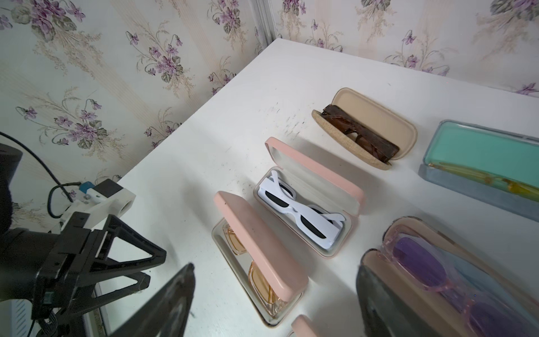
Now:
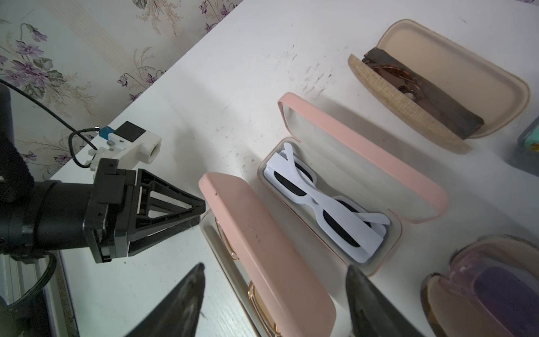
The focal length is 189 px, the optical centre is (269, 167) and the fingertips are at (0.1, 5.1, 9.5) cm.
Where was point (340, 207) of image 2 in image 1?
[312, 211]
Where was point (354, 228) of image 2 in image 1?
[321, 225]
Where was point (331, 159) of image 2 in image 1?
[304, 179]
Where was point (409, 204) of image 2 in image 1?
[352, 205]
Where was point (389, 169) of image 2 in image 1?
[337, 183]
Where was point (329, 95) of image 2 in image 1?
[303, 136]
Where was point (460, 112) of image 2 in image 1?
[383, 144]
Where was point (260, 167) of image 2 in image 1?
[255, 189]
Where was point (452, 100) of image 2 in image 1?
[378, 137]
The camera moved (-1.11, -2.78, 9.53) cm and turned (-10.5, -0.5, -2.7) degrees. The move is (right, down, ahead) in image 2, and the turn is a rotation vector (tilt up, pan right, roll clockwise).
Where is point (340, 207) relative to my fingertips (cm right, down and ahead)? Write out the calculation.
Same point in image 1: (312, 211)
Lens distortion: small
Corrected for the turn = (312, 211) rotated by (10.5, 0.5, 2.7) degrees = (311, 178)
Disparity in x = 311 − 340 = -29 px
Pixels from centre = 311 − 269 = 42 px
Depth = (focal length × move right − pixels from centre × move ahead) / disparity = (189 × (-1.11) − 42 × 9.53) / (-29) = (-209.79 − 400.26) / (-29) = -610.05 / (-29) = 21.0 cm
Right of the camera ≈ 7.9 cm
Down from the camera ≈ 4.1 cm
From the fingertips = (right, down, depth) − fingertips = (7.9, 4.1, 21.0) − (0.1, 5.1, 9.5) = (7.8, -1.0, 11.5) cm
If I closed now, would that point be between the fingertips? no
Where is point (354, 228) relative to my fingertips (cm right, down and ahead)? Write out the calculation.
Same point in image 1: (321, 225)
Lens distortion: small
Corrected for the turn = (321, 225) rotated by (10.5, 0.5, 2.7) degrees = (319, 191)
Disparity in y = 191 − 228 = -37 px
Pixels from centre = 191 − 167 = 24 px
Depth = (focal length × move down − pixels from centre × move ahead) / disparity = (189 × (-2.78) − 24 × 9.53) / (-37) = (-525.42 − 228.72) / (-37) = -754.14 / (-37) = 20.4 cm
Right of the camera ≈ 9.1 cm
Down from the camera ≈ 6.1 cm
From the fingertips = (right, down, depth) − fingertips = (9.1, 6.1, 20.4) − (0.1, 5.1, 9.5) = (9.0, 1.0, 10.9) cm
If I closed now, would that point be between the fingertips? no
